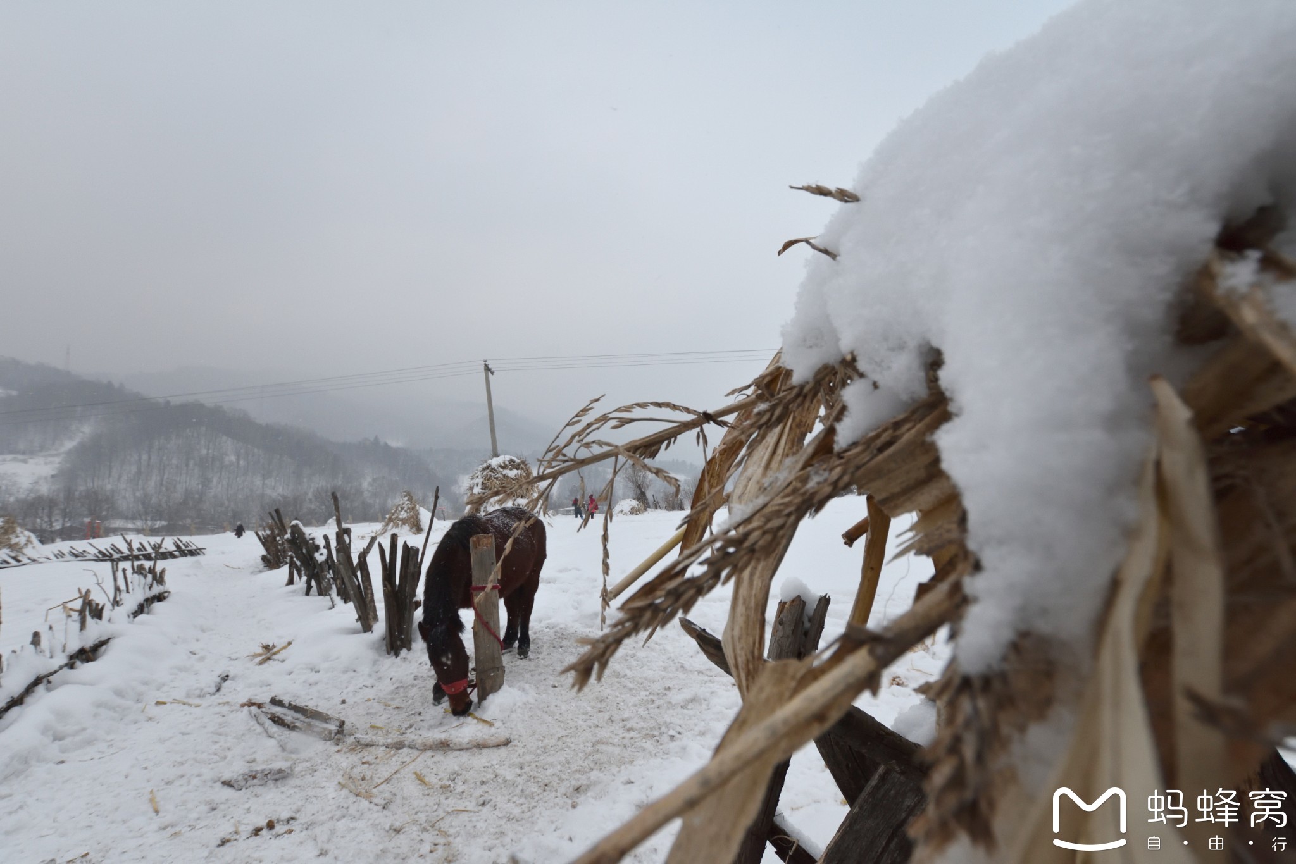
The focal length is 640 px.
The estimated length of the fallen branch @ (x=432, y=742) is 89 cm.
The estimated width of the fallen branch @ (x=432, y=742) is 6 cm.
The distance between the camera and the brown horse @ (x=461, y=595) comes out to 426 cm.
